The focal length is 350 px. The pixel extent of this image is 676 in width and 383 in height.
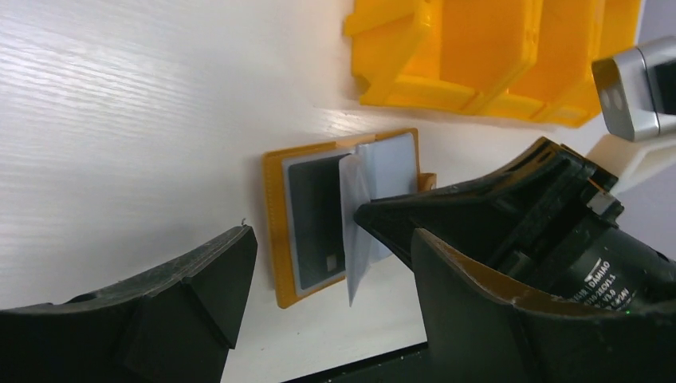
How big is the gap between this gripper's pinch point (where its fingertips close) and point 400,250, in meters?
0.077

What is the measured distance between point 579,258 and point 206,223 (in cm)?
20.0

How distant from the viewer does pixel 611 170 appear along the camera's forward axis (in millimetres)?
162

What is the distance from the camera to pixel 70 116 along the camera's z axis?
0.165 meters

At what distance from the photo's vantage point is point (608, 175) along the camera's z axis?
0.153 metres

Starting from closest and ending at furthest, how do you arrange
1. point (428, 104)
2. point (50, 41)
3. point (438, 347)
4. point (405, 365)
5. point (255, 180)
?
point (438, 347) → point (50, 41) → point (255, 180) → point (428, 104) → point (405, 365)

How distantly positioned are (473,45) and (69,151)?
0.934 ft

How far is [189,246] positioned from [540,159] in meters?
0.200

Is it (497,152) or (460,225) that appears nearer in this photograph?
(460,225)

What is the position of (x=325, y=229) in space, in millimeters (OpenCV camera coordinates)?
(-13, 25, 253)

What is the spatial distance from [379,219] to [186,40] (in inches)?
5.93

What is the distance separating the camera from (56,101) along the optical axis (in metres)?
0.161

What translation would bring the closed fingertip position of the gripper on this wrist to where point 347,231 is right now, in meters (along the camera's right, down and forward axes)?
(0.008, 0.008, 0.083)

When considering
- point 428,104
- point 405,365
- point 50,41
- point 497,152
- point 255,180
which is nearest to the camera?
point 50,41

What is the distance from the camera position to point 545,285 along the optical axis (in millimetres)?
163

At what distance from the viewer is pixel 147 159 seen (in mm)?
186

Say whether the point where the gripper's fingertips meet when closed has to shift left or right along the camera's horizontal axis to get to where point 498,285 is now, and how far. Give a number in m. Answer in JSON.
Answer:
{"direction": "right", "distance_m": 0.043}

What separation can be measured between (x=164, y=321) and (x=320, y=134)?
18.9cm

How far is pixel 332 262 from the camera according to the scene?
26.1 cm

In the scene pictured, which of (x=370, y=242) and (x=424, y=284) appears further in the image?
(x=370, y=242)

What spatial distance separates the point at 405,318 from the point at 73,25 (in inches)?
12.64

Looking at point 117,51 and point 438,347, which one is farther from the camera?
point 117,51

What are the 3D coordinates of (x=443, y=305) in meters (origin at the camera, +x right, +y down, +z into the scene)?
(0.029, 0.032, 0.099)

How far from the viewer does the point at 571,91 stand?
334 millimetres

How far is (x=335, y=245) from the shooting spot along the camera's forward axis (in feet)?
0.854

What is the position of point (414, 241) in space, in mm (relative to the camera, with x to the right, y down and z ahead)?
(29, 19, 142)

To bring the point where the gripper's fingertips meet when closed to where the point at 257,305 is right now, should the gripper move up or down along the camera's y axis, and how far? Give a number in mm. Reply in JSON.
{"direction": "down", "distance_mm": 59}
